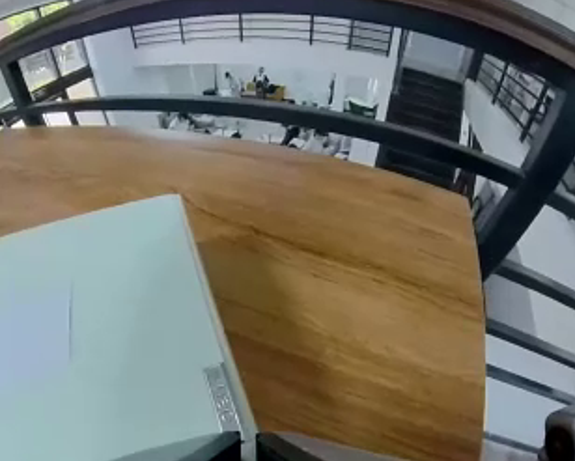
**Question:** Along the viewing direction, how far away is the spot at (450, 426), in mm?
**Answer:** About 148 millimetres.

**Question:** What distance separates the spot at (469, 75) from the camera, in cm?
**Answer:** About 421.6 centimetres.

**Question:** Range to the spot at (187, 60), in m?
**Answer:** About 5.955 metres.

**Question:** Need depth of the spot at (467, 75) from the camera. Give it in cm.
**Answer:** About 425.1 centimetres.

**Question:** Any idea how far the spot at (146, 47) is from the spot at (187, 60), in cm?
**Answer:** About 115.2 centimetres.

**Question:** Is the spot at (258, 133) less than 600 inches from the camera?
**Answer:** Yes.

